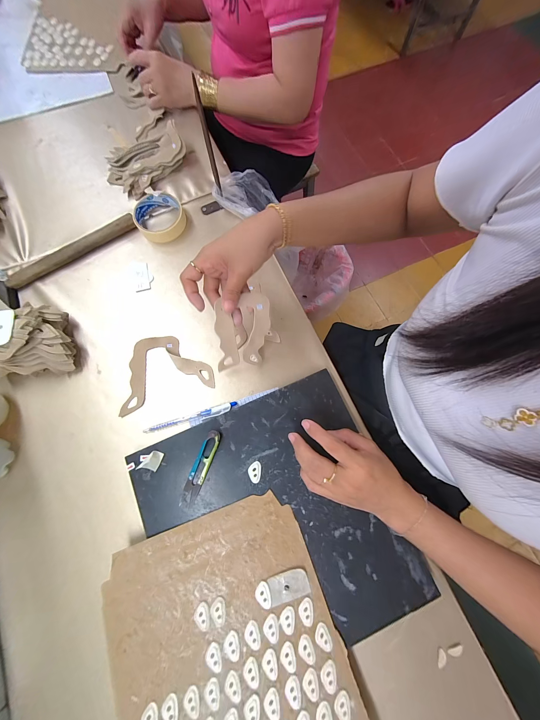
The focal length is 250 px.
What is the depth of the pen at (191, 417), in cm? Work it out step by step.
Edges: (144, 433), (237, 404)
Actual size across the line of sight ~ 14.1 cm
Size in pixels = sqrt((237 - 144)**2 + (433 - 404)**2) = 97 px
Distance from the camera = focal length * actual size / size in pixels = 250 * 14.1 / 97 = 36.3 cm
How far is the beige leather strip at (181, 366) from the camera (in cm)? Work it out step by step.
Edges: (118, 415), (215, 383)
Actual size across the line of sight ~ 15.6 cm
Size in pixels = sqrt((215 - 118)**2 + (415 - 383)**2) = 102 px
Distance from the camera = focal length * actual size / size in pixels = 250 * 15.6 / 102 = 38.2 cm
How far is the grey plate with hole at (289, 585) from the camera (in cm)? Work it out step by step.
Edges: (270, 592), (308, 580)
Actual size across the line of sight ~ 4.7 cm
Size in pixels = sqrt((308 - 270)**2 + (592 - 580)**2) = 40 px
Distance from the camera = focal length * actual size / size in pixels = 250 * 4.7 / 40 = 29.4 cm
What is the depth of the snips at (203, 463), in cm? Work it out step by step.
Edges: (217, 431), (185, 503)
Actual size across the line of sight ~ 10.4 cm
Size in pixels = sqrt((217 - 185)**2 + (503 - 431)**2) = 79 px
Distance from the camera = focal length * actual size / size in pixels = 250 * 10.4 / 79 = 32.9 cm
